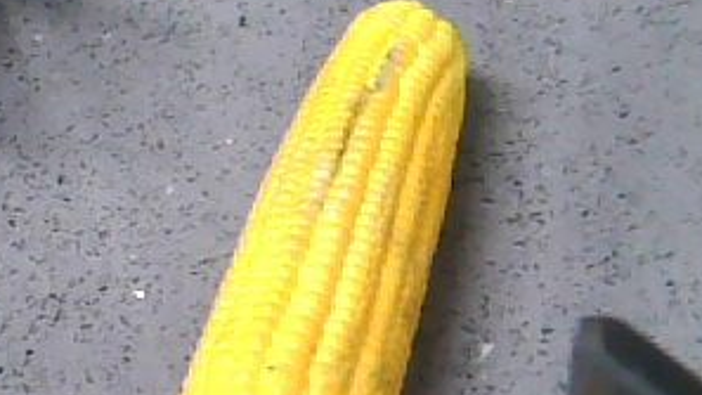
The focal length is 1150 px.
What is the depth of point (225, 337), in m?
0.27
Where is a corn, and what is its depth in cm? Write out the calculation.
Location: (299, 365)
Edge pixels: (241, 236), (424, 293)
Span in the image = sqrt((424 - 241)^2 + (293 - 236)^2) = 192 px
Physical span: about 4.7 cm
Distance = focal length * physical span / span in the image = 1150 * 4.7 / 192 = 28.2 cm
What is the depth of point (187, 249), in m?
0.34
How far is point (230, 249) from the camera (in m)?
0.34
